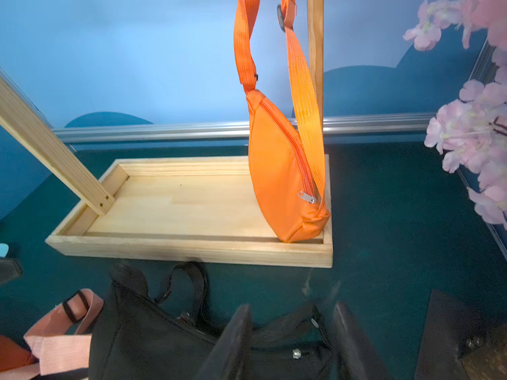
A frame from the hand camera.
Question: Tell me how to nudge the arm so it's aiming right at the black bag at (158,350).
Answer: Correction is 182 mm left and 235 mm down.

